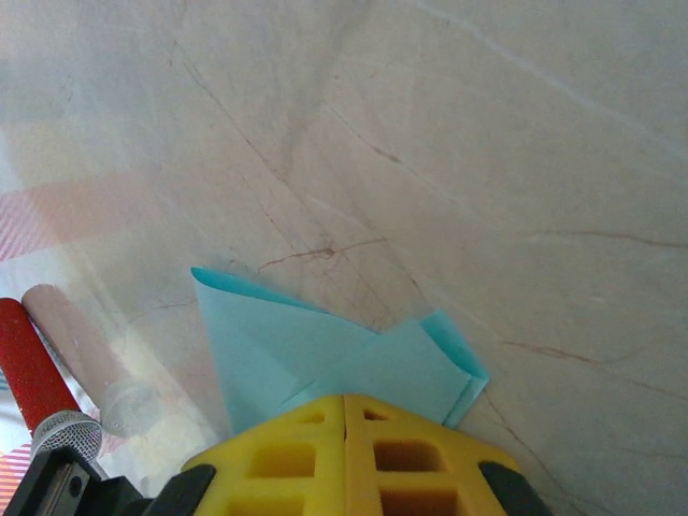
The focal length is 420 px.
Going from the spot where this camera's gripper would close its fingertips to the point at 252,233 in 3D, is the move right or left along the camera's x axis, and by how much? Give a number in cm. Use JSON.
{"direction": "left", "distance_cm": 2.1}

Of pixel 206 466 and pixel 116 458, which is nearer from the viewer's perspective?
pixel 206 466

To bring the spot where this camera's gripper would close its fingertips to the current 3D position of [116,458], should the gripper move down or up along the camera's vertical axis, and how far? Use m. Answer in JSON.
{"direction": "down", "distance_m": 0.139}

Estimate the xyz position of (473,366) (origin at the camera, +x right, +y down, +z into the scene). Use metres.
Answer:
(0.021, 0.017, 0.067)

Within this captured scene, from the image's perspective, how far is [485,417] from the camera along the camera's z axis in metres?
0.069

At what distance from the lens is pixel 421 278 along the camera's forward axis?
2.67 inches

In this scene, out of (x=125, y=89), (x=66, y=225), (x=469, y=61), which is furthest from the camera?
(x=66, y=225)

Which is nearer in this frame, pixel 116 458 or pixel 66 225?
pixel 66 225

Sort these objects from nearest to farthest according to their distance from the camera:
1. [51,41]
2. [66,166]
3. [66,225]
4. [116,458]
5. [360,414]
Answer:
[360,414]
[51,41]
[66,166]
[66,225]
[116,458]

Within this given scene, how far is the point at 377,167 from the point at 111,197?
124mm

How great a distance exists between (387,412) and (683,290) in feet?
0.171

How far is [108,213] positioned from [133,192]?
33 mm

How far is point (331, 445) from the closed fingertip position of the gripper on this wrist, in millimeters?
25

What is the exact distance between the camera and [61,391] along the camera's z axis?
1.244ft

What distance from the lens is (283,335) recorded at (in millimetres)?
99

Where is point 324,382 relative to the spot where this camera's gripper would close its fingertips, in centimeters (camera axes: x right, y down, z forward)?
(-0.5, -0.8, 0.1)

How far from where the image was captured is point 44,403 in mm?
364

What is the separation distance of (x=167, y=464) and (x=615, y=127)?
0.270 m

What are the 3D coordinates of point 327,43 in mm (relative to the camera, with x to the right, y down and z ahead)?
(-2, -33, 65)

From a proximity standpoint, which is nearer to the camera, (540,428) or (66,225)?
(540,428)

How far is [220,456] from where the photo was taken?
0.066 meters

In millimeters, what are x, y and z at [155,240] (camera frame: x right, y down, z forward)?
(-60, -6, 137)

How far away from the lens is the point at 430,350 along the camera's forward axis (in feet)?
0.230

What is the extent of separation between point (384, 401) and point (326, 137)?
0.051 m

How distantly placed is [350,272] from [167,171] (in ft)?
0.220

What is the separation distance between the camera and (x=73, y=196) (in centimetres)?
18.5

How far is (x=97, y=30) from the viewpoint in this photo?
0.378 ft
